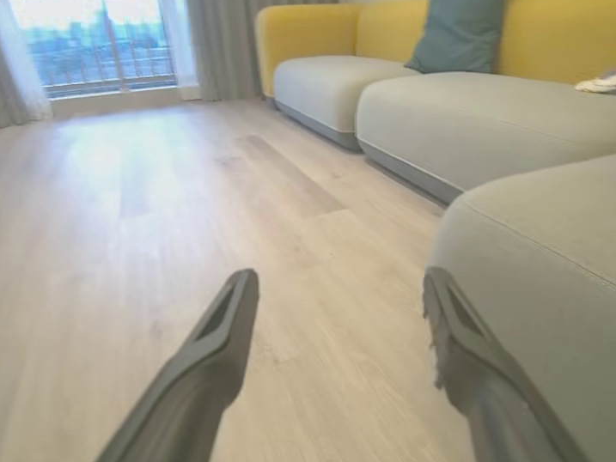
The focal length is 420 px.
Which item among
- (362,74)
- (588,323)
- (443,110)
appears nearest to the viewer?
(588,323)

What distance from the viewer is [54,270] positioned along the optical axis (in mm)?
1221

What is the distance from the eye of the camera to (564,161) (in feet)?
2.912

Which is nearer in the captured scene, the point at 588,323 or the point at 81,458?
the point at 588,323

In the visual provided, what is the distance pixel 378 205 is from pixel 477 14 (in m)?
0.933

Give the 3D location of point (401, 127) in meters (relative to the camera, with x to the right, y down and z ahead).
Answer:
(0.333, -0.373, 1.487)

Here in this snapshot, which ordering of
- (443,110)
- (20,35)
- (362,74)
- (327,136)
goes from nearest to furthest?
1. (443,110)
2. (362,74)
3. (327,136)
4. (20,35)

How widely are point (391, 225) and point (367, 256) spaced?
0.199 meters

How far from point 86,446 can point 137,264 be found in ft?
1.919

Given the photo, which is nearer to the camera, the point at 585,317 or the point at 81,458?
the point at 585,317

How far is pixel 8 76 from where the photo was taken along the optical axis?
3.018 m

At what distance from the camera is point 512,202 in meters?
0.565

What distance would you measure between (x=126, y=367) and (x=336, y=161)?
1277 mm

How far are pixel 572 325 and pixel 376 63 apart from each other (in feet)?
6.424

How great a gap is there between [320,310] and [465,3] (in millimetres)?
1472

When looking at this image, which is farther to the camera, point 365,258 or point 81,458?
point 365,258

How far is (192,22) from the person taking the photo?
3399mm

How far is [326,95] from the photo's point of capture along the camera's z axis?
2.017 metres

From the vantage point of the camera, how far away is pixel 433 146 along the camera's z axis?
1.325m

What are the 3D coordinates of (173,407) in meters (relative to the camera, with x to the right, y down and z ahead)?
(-0.022, 0.029, 0.072)

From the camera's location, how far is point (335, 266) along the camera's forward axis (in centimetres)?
111.2

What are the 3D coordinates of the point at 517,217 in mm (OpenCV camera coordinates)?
(277, -18, 534)

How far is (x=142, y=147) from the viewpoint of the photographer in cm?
236.0
